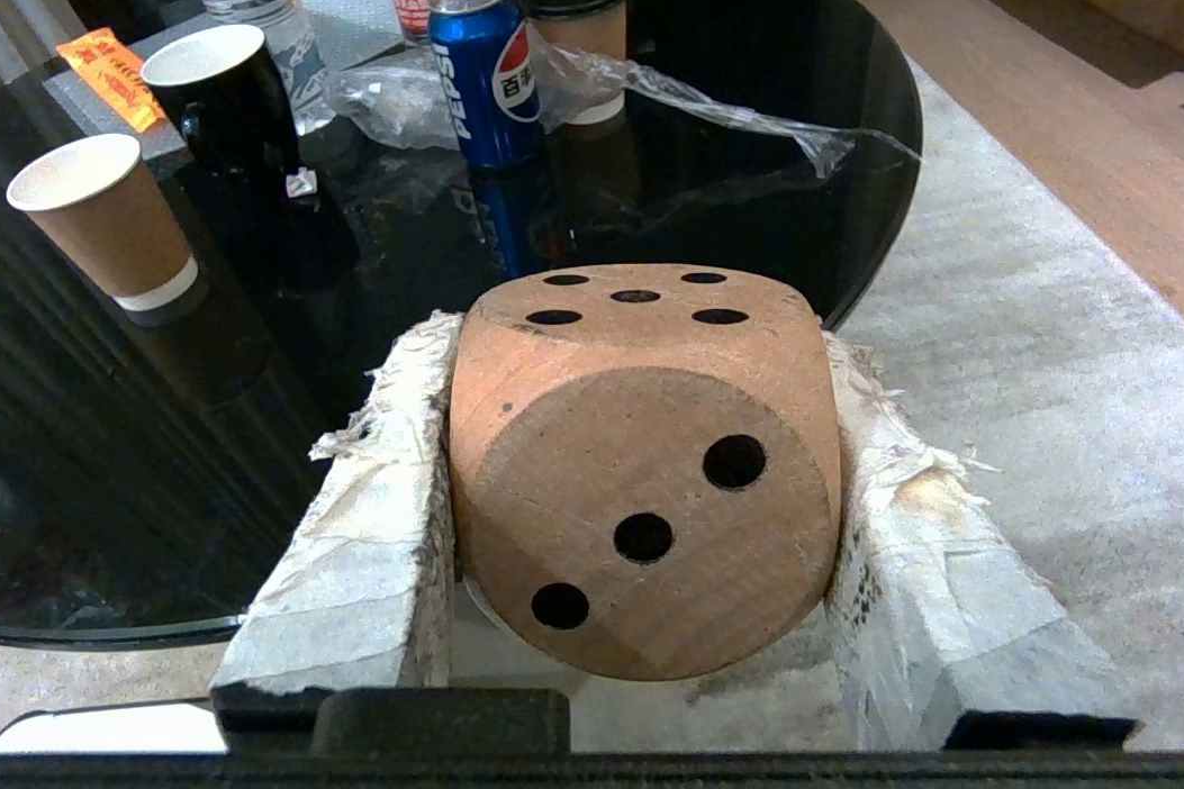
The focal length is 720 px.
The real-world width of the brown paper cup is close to seven centimetres.
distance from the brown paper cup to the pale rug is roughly ninety-three centimetres
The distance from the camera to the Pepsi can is fifty centimetres.
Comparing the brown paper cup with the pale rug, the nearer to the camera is the brown paper cup.
